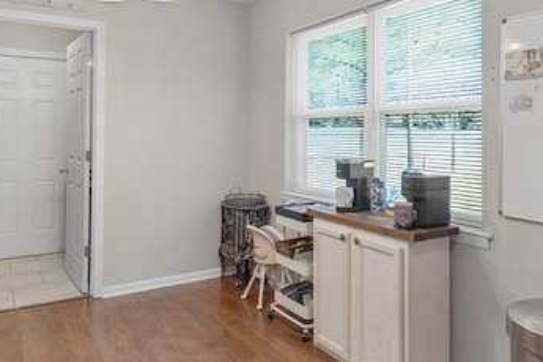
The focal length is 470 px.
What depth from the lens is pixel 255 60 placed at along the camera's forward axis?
442 cm

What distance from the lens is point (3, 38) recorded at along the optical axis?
4995 millimetres

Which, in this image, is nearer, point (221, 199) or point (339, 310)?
point (339, 310)

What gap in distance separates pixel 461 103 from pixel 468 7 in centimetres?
52

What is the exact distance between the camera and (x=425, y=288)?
2.41 m

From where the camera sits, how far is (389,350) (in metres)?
2.47

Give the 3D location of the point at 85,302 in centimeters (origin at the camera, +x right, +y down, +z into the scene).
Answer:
(-146, 94, 394)

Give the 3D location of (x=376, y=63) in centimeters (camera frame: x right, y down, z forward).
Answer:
(71, -79, 307)

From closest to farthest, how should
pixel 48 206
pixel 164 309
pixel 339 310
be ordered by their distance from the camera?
pixel 339 310 → pixel 164 309 → pixel 48 206

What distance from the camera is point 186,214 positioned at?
173 inches

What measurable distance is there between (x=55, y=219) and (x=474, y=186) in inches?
182

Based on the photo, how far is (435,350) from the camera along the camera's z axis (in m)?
2.48

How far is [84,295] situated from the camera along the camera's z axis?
4091 mm

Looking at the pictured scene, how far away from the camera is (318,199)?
3744 millimetres

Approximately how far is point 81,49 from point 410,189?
10.1 feet

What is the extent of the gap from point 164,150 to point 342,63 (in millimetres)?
1768

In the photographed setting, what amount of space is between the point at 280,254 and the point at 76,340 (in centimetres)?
143

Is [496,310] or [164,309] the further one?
[164,309]

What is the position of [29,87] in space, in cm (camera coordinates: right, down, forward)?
(-263, -104, 521)

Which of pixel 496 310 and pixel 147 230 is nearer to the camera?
pixel 496 310

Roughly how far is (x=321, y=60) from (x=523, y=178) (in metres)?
1.97

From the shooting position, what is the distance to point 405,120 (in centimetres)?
292

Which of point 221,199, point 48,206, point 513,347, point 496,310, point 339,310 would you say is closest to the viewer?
point 513,347
